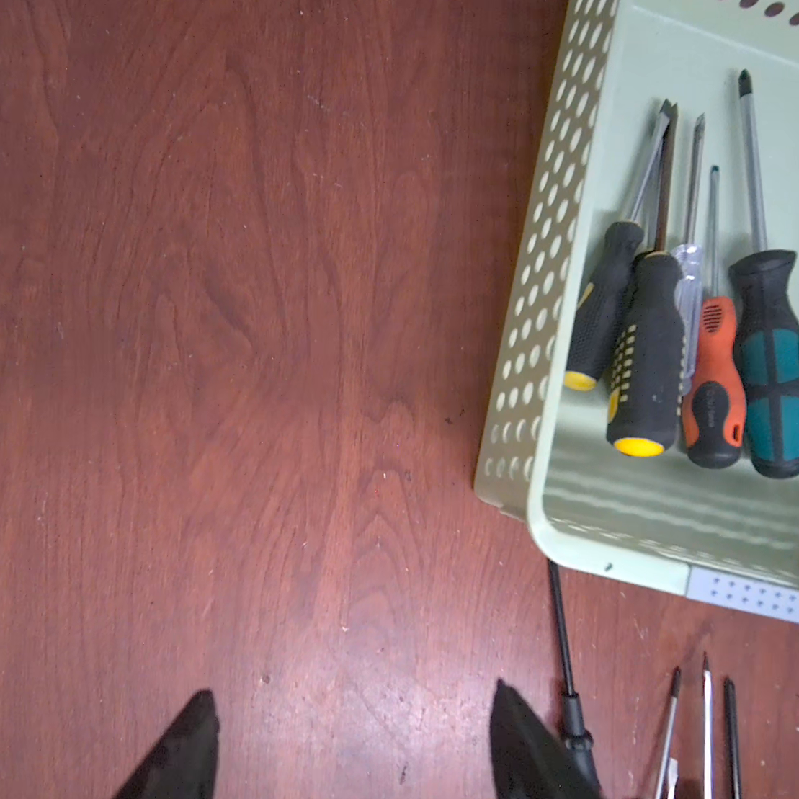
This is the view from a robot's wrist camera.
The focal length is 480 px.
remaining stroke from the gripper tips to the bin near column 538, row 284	0.159 m
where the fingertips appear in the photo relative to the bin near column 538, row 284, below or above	below
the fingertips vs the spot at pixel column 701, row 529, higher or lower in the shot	lower
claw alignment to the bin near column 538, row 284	right by 0.080 m, up by 0.042 m
